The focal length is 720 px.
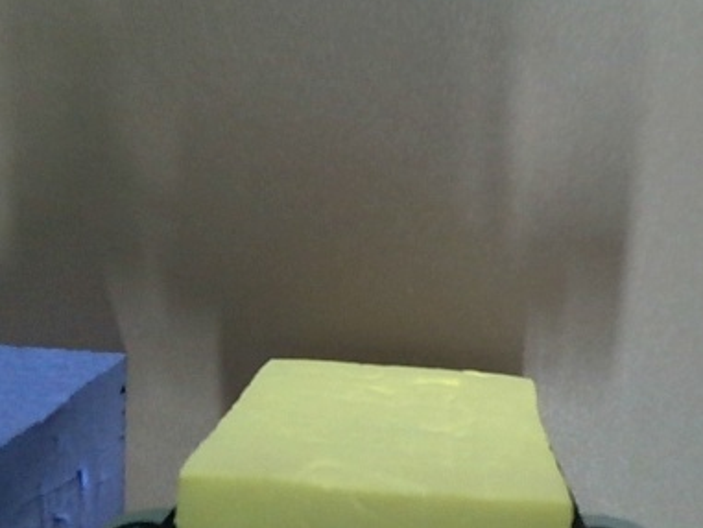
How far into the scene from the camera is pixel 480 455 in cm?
11.9

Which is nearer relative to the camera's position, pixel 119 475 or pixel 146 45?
pixel 146 45

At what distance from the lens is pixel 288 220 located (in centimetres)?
16.9

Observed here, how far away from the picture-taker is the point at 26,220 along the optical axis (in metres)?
0.18

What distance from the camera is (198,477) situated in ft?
0.36

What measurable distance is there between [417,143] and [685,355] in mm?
81

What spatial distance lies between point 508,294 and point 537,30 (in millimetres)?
61

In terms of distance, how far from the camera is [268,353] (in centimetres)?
17.6

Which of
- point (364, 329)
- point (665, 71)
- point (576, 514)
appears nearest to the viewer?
point (576, 514)

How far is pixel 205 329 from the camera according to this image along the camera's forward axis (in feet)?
0.58

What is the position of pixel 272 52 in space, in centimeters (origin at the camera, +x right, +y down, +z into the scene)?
(-1.8, -4.8, 16.2)

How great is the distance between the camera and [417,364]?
0.565 ft

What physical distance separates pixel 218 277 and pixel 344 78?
5.5 cm

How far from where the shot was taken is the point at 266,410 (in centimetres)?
13.2

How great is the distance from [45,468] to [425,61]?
0.12 metres

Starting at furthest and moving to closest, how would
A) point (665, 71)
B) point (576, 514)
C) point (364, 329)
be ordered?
point (364, 329) → point (665, 71) → point (576, 514)

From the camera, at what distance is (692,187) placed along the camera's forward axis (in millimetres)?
155

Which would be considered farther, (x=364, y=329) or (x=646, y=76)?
(x=364, y=329)

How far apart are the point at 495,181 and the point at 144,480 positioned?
0.11 meters

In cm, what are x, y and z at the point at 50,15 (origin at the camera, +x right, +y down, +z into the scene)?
(-6.7, -5.6, 16.7)

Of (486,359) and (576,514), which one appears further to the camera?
(486,359)

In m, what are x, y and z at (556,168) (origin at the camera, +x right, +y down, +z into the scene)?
(0.047, -0.022, 0.159)

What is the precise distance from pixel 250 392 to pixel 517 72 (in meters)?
0.09
